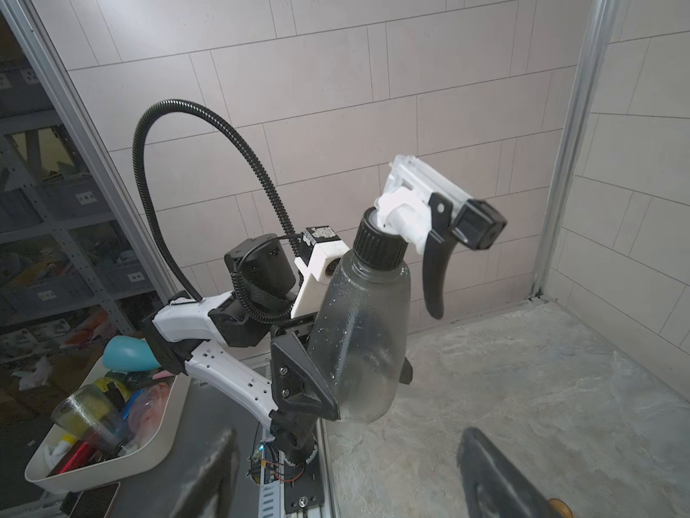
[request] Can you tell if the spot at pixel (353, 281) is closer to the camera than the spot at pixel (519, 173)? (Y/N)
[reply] Y
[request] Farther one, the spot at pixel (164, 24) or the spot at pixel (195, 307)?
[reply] the spot at pixel (164, 24)
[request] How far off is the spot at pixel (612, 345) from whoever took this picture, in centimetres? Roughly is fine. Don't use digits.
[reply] sixty-eight centimetres
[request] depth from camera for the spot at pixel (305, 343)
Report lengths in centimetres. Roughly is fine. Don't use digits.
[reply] twenty-seven centimetres
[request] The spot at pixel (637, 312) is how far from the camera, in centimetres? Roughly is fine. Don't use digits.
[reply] sixty-three centimetres
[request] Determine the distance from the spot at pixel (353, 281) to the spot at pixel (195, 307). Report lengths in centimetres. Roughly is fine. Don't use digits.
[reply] thirty-four centimetres
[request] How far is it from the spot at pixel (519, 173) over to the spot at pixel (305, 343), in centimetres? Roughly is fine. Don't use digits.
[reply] seventy-three centimetres
